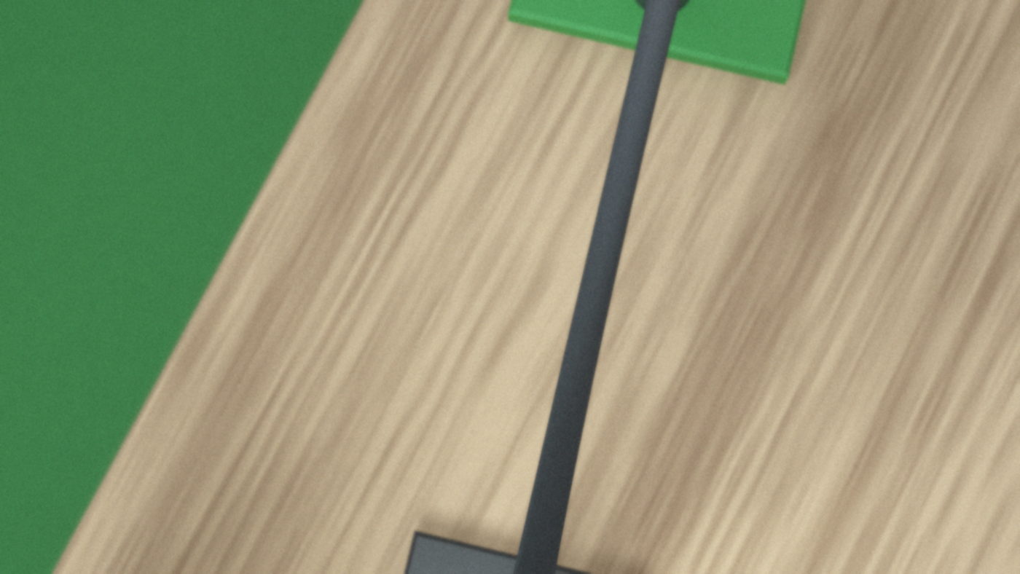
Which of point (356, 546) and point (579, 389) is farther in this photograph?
point (356, 546)

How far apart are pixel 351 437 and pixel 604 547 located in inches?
4.47

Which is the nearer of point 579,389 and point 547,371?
point 579,389

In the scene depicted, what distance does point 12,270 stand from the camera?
166.0 centimetres

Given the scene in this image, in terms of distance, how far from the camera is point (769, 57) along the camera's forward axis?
0.720 meters

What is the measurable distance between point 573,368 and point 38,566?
4.032 feet

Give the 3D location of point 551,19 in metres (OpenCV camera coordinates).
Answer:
(0.017, -0.112, 0.723)

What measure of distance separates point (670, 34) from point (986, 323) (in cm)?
24.1

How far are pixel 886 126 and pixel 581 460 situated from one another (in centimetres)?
19.2

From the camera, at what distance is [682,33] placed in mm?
722

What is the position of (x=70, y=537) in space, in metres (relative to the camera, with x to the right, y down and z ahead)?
(-0.414, 0.237, 1.623)

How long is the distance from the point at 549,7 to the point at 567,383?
0.265 meters

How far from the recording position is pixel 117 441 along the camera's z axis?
1636mm

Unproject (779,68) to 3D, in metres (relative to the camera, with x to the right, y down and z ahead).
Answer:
(0.113, -0.091, 0.719)

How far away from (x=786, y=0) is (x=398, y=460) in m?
0.252

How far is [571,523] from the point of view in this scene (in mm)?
708

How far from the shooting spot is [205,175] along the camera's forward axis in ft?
5.487

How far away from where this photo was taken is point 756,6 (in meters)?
0.723

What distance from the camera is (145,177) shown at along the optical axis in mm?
1672

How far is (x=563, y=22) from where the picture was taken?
0.723 metres
